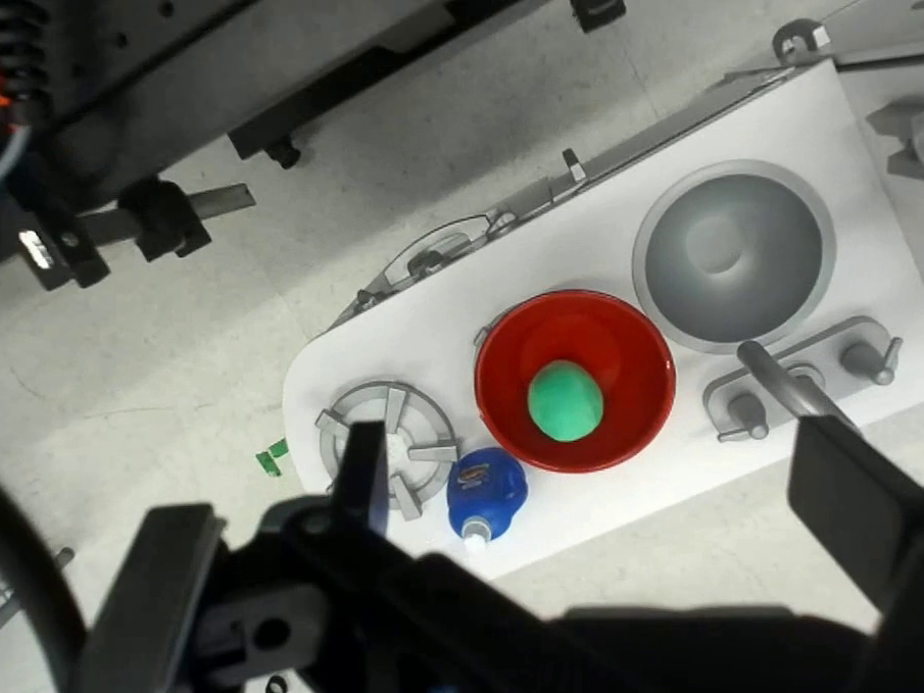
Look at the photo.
1. Which vertical rule-of-thirds line is the tap farther from: left or right?
Left
2. In which direction, left or right, would the tap travel across the frame if it were brought toward the middle?
Left
